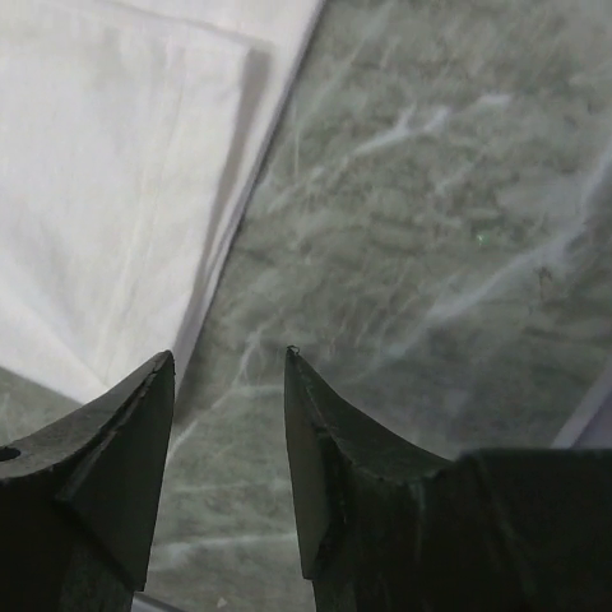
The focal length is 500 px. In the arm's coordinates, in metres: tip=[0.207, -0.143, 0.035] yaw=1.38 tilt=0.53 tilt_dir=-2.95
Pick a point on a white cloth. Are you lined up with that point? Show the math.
White cloth: at (40, 171)
Where the gripper would land: (247, 326)
Offset right in the picture ~ -0.070 m
Offset up in the picture ~ 0.052 m
Picture right, in the arm's axes = (cos(yaw), sin(yaw)) = (cos(1.38), sin(1.38)) = (0.190, 0.982)
Picture up, in the arm's axes = (-sin(yaw), cos(yaw)) = (-0.982, 0.190)
Move = offset right * picture right + offset up * picture up = -0.070 * (0.190, 0.982) + 0.052 * (-0.982, 0.190) = (-0.064, -0.059) m
New position = tip + move = (0.207, -0.143) + (-0.064, -0.059) = (0.143, -0.202) m
Length of the move = sqrt((-0.064)**2 + (-0.059)**2) = 0.087 m
Lined up (within 0.02 m)? 0.087 >= 0.02, so no
